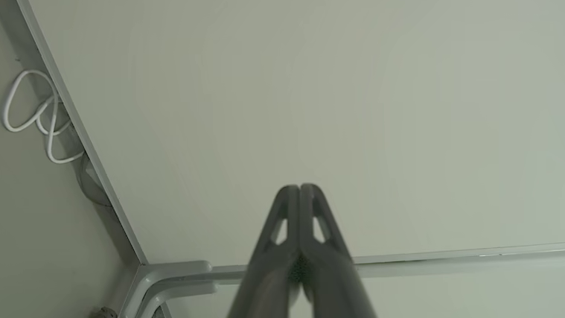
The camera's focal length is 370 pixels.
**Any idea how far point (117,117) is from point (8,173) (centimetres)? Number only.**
21.2

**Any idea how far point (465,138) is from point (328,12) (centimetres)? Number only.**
37.2

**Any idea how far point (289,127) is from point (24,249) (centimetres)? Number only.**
54.2

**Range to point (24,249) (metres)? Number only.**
0.690

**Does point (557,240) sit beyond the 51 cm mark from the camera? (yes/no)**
yes

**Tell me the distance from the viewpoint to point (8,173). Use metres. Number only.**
0.676

